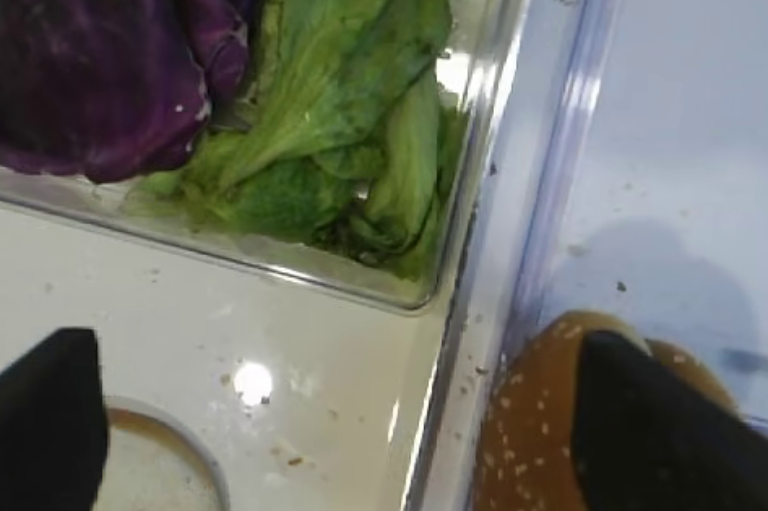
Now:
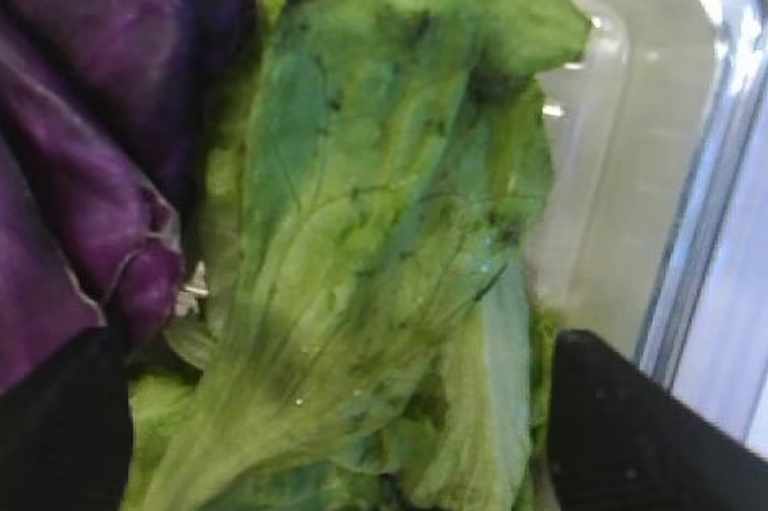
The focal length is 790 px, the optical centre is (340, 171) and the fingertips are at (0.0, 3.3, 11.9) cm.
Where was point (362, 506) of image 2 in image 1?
[339, 207]
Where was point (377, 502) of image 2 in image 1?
[348, 209]
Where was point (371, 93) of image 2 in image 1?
out of view
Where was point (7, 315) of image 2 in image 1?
[155, 70]
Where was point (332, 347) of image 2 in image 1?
[325, 92]
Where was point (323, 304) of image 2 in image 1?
[322, 71]
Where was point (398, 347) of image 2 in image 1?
[362, 100]
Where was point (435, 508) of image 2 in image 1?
[382, 218]
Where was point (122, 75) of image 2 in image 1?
out of view
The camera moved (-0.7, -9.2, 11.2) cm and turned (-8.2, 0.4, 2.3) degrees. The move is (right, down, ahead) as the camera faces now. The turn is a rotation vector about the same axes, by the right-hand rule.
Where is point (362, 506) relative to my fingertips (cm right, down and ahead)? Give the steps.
Same point in image 1: (339, 207)
Lens distortion: small
With the camera's turn undone = (339, 207) rotated by (8.2, -0.4, -2.3) degrees = (333, 94)
Shift in y = 94 − 506 = -412 px
Pixels from centre = 94 − 171 = -77 px
Depth = (focal length × move down − pixels from centre × move ahead) / shift = (790 × (-9.2) − (-77) × 11.2) / (-412) = (-7268 − (-862.4)) / (-412) = -6405.6 / (-412) = 15.5 cm
Right of the camera = (x − centre x) × depth / focal length = (362 − 340) × 15.5 / 790 = 0.4 cm
Down from the camera = (y − centre y) × depth / focal length = (506 − 171) × 15.5 / 790 = 6.6 cm
Offset = (right, down, depth) − fingertips = (0.4, 6.6, 15.5) − (0.0, 3.3, 11.9) = (0.4, 3.3, 3.6) cm
Between the fingers? no
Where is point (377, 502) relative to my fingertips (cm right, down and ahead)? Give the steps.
Same point in image 1: (348, 209)
Lens distortion: small
With the camera's turn undone = (348, 209) rotated by (8.2, -0.4, -2.3) degrees = (342, 95)
Shift in y = 95 − 502 = -407 px
Pixels from centre = 95 − 171 = -76 px
Depth = (focal length × move down − pixels from centre × move ahead) / shift = (790 × (-9.2) − (-76) × 11.2) / (-407) = (-7268 − (-851.2)) / (-407) = -6416.8 / (-407) = 15.8 cm
Right of the camera = (x − centre x) × depth / focal length = (377 − 340) × 15.8 / 790 = 0.7 cm
Down from the camera = (y − centre y) × depth / focal length = (502 − 171) × 15.8 / 790 = 6.6 cm
Offset = (right, down, depth) − fingertips = (0.7, 6.6, 15.8) − (0.0, 3.3, 11.9) = (0.7, 3.3, 3.9) cm
Between the fingers? no
